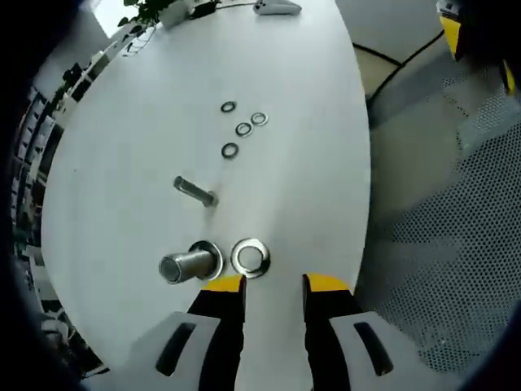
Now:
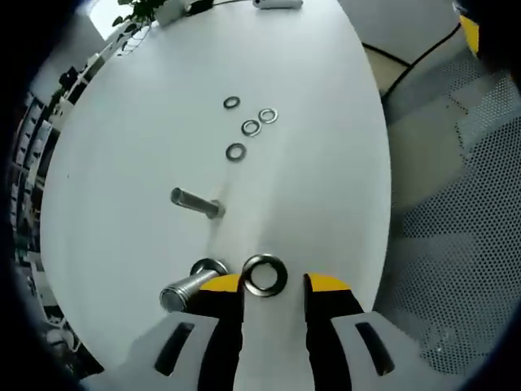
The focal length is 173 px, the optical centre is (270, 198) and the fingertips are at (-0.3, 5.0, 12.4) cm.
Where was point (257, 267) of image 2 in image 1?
[245, 249]
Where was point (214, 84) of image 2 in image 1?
[213, 88]
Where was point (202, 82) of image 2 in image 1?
[202, 86]
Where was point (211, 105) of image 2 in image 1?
[209, 108]
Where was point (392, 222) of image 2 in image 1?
[377, 224]
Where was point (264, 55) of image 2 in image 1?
[261, 62]
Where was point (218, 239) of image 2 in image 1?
[212, 225]
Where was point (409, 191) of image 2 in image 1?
[397, 194]
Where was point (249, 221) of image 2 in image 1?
[242, 211]
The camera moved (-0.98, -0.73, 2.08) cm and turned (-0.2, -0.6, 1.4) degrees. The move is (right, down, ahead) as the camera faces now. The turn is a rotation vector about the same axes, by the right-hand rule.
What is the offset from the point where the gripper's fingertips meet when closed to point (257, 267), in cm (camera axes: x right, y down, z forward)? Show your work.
In image 1: (245, 249)
Lens distortion: too large to triangulate
Estimated depth ≈ 13.4 cm
Right of the camera ≈ -1.1 cm
Down from the camera ≈ 5.7 cm
Offset = (right, down, depth) - fingertips = (-1.1, 5.7, 13.4) - (-0.3, 5.0, 12.4) = (-0.8, 0.7, 1.0) cm
Between the fingers? maybe
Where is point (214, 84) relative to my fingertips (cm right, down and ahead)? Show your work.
In image 1: (213, 88)
Lens distortion: too large to triangulate
Estimated depth ≈ 18.0 cm
Right of the camera ≈ -7.3 cm
Down from the camera ≈ -14.8 cm
Offset = (right, down, depth) - fingertips = (-7.3, -14.8, 18.0) - (-0.3, 5.0, 12.4) = (-7.0, -19.8, 5.6) cm
Between the fingers? no
